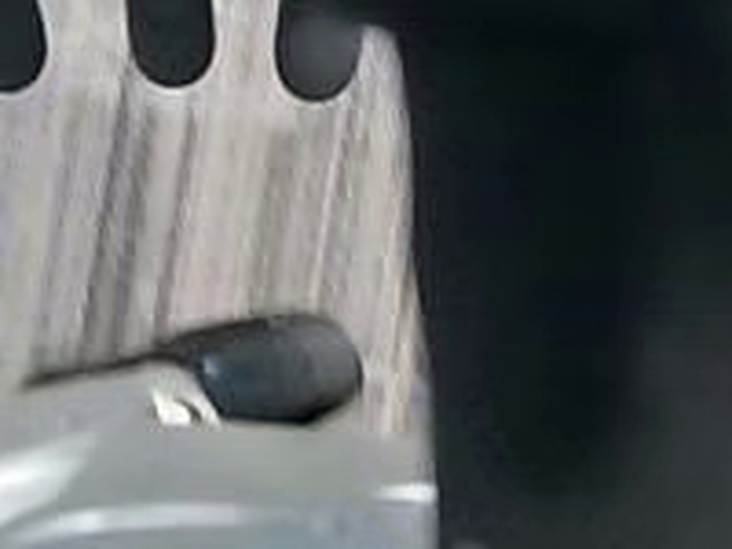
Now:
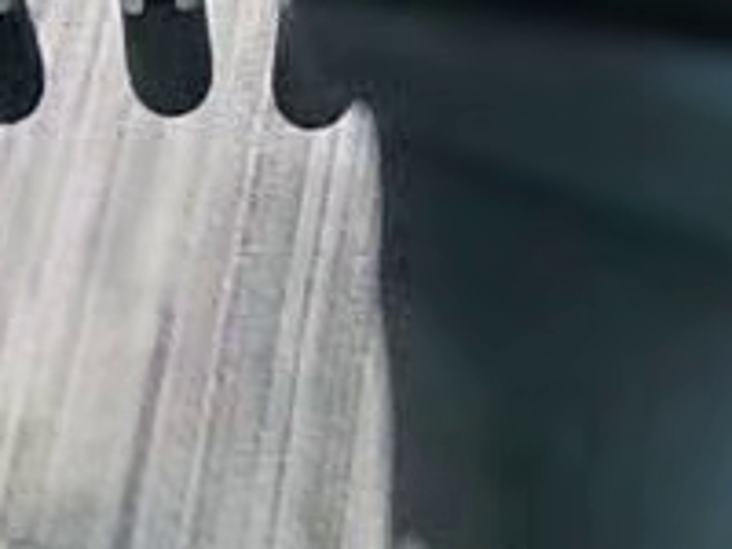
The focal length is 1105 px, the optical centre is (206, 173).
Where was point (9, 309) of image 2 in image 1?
out of view
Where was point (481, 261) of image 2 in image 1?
on the gripper
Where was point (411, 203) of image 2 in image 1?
on the gripper
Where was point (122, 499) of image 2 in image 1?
out of view
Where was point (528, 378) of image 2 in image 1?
on the gripper
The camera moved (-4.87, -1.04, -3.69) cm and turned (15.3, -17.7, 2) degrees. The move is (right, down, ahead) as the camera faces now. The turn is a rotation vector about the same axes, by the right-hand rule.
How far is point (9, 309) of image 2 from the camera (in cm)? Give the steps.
Match in image 1: out of view, so can't triangulate
Depth by eye ≈ 66.2 cm
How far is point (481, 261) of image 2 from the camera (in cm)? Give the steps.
Match in image 1: it moves with the camera, so can't triangulate
Depth by eye ≈ 6.8 cm
